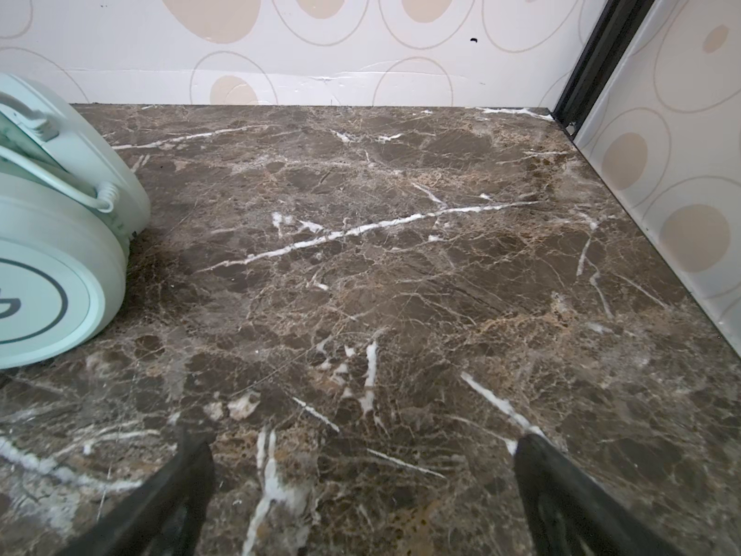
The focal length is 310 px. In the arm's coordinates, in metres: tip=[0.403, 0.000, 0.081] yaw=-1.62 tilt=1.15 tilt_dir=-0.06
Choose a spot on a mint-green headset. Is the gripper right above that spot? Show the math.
Mint-green headset: pixel (19, 269)
Going straight down, the gripper lands at: (359, 485)
Offset right in the image ≈ -0.152 m
Offset up in the image ≈ 0.069 m
Image right, in the arm's axes = (cos(yaw), sin(yaw)) = (cos(-1.62), sin(-1.62)) = (-0.049, -0.999)
Image up, in the arm's axes = (-sin(yaw), cos(yaw)) = (0.999, -0.049)
Move = offset right × image right + offset up × image up = -0.152 × (-0.049, -0.999) + 0.069 × (0.999, -0.049) = (0.076, 0.148) m
New position = tip + move = (0.403, 0.000) + (0.076, 0.148) = (0.479, 0.148) m
Length of the move = √(0.076² + 0.148²) = 0.166 m
Lined up (within 0.02 m)? 0.166 ≥ 0.02, so no
